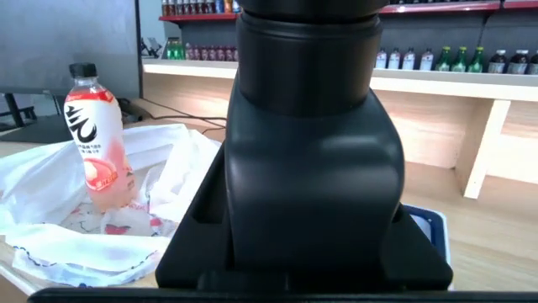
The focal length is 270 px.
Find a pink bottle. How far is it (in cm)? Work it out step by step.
Pixel: (92, 110)
Opposite edges: (77, 63), (121, 206)
Apparent span = sqrt((121 - 77)**2 + (206 - 63)**2) = 150 px
True span ~ 19.2 cm
Distance from the camera = focal length * true span / apparent span = 270 * 19.2 / 150 = 34.6 cm
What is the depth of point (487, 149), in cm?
38.3
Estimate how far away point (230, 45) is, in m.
2.185
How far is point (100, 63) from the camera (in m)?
0.599
